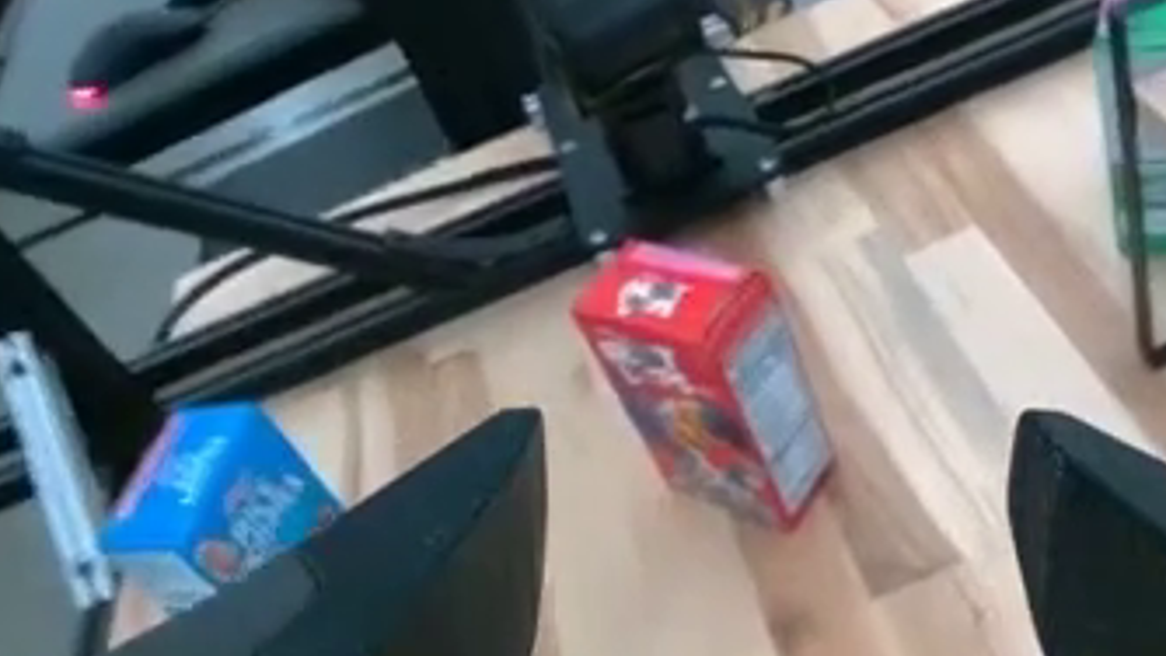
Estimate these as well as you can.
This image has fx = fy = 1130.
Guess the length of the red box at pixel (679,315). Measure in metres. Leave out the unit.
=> 0.141
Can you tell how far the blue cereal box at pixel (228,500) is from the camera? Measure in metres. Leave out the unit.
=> 0.465
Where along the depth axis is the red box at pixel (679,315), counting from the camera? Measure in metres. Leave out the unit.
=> 0.437
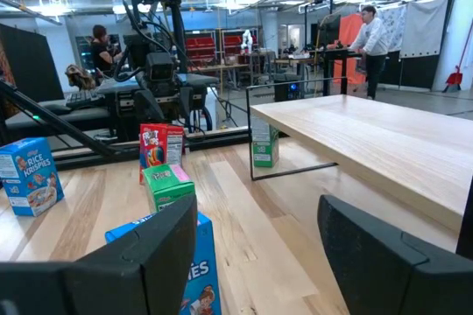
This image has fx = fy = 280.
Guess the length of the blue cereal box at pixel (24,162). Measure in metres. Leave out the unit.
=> 0.122
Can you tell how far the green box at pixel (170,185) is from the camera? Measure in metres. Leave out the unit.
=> 0.295
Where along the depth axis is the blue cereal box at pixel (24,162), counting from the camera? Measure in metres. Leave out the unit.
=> 0.458
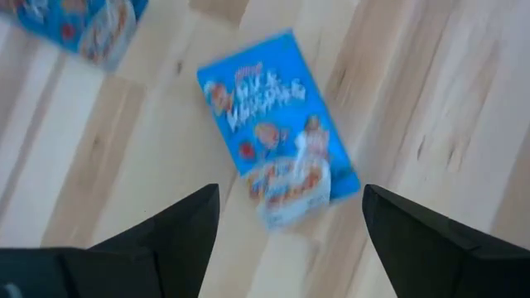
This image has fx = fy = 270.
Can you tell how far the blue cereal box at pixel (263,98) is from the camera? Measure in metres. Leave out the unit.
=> 0.185
